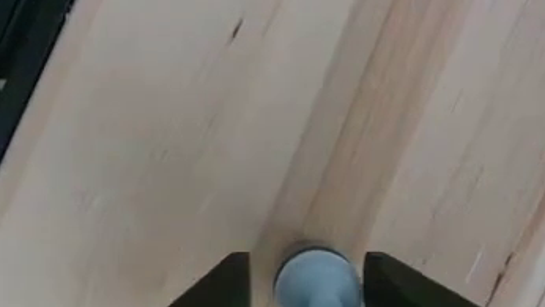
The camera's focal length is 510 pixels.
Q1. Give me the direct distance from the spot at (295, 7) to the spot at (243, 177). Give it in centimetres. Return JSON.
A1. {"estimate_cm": 4.7}

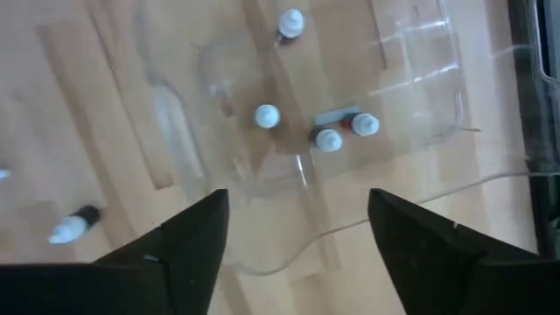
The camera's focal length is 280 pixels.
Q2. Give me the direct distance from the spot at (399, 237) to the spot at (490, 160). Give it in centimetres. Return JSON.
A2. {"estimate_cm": 27.0}

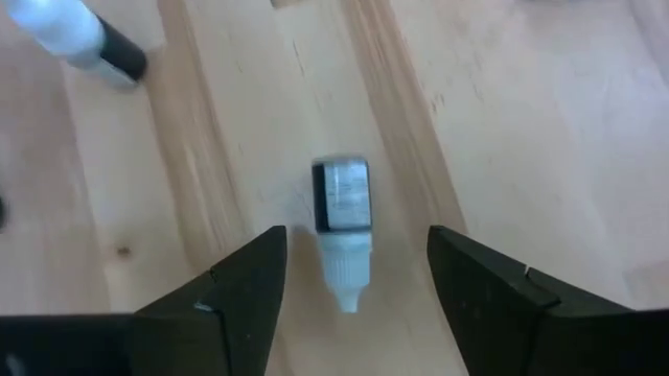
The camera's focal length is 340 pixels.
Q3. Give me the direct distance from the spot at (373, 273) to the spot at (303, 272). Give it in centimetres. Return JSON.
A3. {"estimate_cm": 2.5}

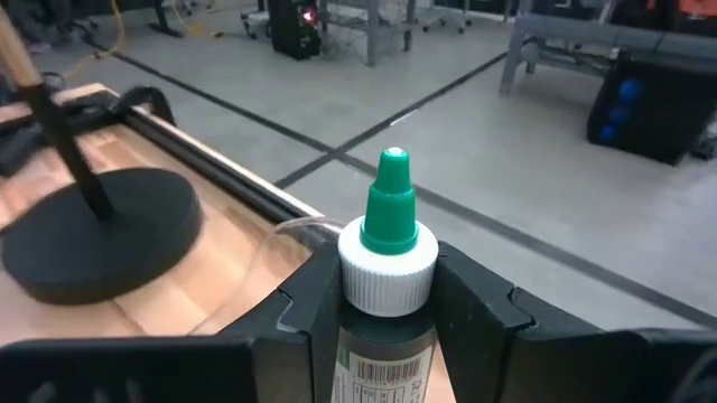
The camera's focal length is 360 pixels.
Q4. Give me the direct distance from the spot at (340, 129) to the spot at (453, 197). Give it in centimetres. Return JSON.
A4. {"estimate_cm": 88.2}

